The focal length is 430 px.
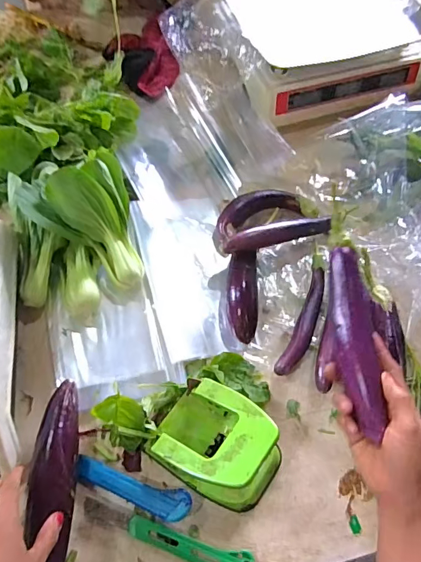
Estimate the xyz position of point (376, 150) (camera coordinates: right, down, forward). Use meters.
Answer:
(0.261, -0.201, 0.690)

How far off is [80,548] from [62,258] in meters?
0.349

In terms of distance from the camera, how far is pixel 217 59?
2.398ft

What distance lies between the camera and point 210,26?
0.749 meters

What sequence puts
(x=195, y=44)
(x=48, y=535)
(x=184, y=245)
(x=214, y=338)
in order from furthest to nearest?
(x=195, y=44) → (x=184, y=245) → (x=214, y=338) → (x=48, y=535)

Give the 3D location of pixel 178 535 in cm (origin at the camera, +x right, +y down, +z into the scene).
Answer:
(-3.5, 28.3, 45.3)

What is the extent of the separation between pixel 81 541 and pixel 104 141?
1.844 feet

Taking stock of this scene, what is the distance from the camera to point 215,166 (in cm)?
71.7

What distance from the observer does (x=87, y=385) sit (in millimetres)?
525

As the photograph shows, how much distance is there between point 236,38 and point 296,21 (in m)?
0.136

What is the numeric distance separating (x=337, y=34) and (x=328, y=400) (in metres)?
0.616

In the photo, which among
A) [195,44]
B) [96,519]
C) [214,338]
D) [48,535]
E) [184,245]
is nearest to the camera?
[48,535]

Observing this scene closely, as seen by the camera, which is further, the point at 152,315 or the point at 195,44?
the point at 195,44

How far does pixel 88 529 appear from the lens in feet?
1.478

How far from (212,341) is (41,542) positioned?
11.58 inches

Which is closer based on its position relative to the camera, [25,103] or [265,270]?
[265,270]

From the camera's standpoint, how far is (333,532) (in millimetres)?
462

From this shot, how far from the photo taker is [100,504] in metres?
0.461

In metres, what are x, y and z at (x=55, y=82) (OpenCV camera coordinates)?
(-0.261, -0.331, 0.797)

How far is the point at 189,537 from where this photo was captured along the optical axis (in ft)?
1.491

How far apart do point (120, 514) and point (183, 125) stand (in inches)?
23.87

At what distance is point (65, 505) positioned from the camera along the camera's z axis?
43.3 centimetres

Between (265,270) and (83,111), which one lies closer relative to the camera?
(265,270)
